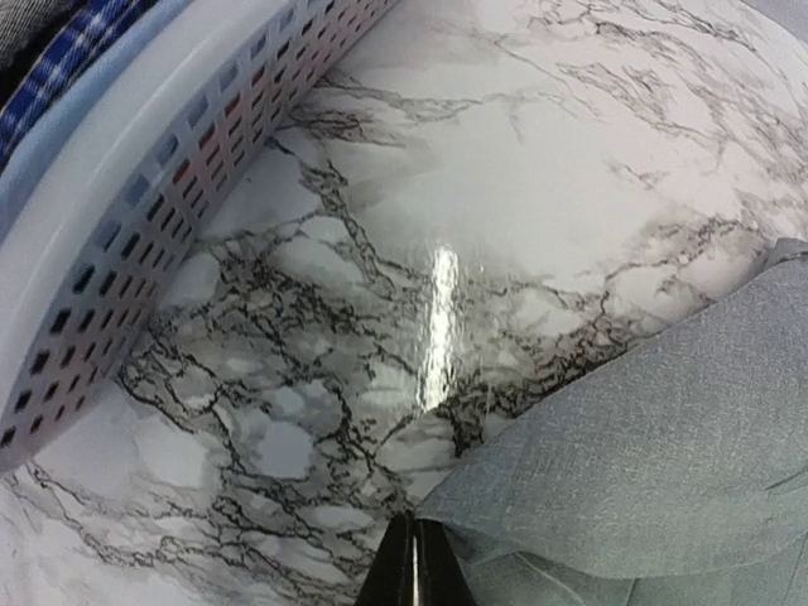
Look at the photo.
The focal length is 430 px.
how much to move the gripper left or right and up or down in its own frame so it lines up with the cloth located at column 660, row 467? right: 9.4 cm, down: 2.4 cm
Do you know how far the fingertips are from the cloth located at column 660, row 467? about 10.4 cm
